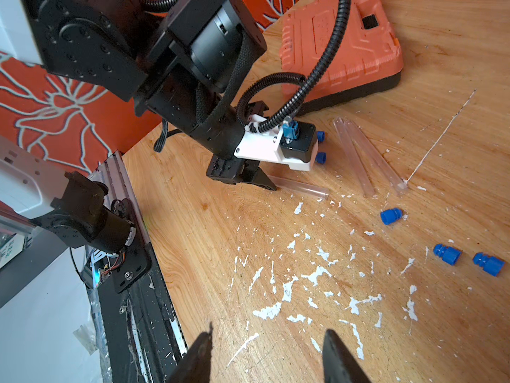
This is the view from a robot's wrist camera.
[request] Is the separation between the blue stopper at pixel (491,264) and the tool tip below 20 cm?
[reply] Nope
[request] Which direction, left or right, aligns the end effector with the test tube at pixel (340,126)? Reply in plain English.
[reply] Relative to the gripper, the test tube at pixel (340,126) is on the right.
[request] After a 55 cm push forward along its pointing axis, is the end effector still shy of the orange case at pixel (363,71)?
[reply] Nope
[request] How deep is the test tube at pixel (340,126) relative to the fingertips, in the gripper's pointing direction? Reply in plain English.
[reply] The remaining forward travel before the fingers are even with the test tube at pixel (340,126) is 34.1 cm.
[request] Move the end effector until it points at the orange case — how far in each direction, sideways and vertical? Reply in plain English.
[reply] Aiming the tool tip at the orange case without moving forward requires 14.6 cm to the right and 9.9 cm up.
[request] If I want the jaws centered on the test tube at pixel (340,126) vertically in the wrist view, how far up or down do I go? Reply in plain English.
[reply] The up/down offset of the test tube at pixel (340,126) from the tool axis, in the tool frame, is 2.5 cm up.
